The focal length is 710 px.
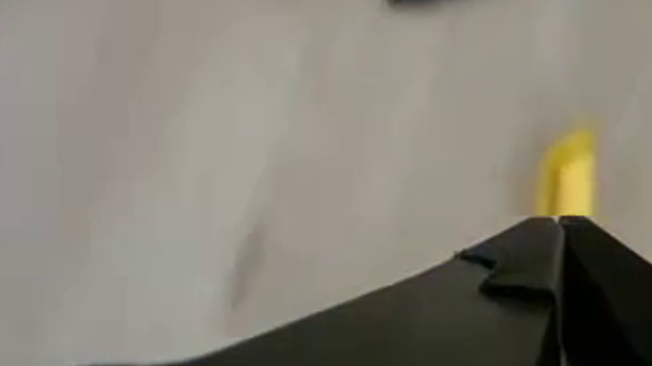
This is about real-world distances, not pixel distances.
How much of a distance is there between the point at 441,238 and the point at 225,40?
0.09 metres

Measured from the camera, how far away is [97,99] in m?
0.23

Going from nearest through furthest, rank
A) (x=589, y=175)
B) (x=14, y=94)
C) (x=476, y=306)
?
(x=476, y=306)
(x=589, y=175)
(x=14, y=94)

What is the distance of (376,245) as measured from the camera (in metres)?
0.22

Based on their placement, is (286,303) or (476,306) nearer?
(476,306)

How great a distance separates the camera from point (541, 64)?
221mm

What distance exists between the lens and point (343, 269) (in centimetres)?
22.1

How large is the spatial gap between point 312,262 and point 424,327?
157mm

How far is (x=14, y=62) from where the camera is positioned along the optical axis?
0.763ft

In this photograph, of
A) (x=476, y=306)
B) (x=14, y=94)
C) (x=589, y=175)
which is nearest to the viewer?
(x=476, y=306)

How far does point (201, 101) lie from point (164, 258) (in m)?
0.05

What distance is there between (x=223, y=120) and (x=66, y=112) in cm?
4.6

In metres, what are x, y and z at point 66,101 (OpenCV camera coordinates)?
(-0.076, -0.025, 0.231)

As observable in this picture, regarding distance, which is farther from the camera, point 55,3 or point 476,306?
point 55,3

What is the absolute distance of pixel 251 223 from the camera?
0.22m

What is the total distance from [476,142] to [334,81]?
4.9 cm

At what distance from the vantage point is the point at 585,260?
8.3 cm

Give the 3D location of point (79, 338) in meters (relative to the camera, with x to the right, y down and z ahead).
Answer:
(-0.069, 0.044, 0.225)

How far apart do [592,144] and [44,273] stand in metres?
0.17

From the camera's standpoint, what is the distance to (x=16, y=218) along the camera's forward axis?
22.9 centimetres

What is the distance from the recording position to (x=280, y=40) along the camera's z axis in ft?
0.75

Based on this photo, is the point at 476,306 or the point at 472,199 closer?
the point at 476,306

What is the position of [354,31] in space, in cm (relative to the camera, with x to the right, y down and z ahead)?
(0.9, -4.9, 22.6)
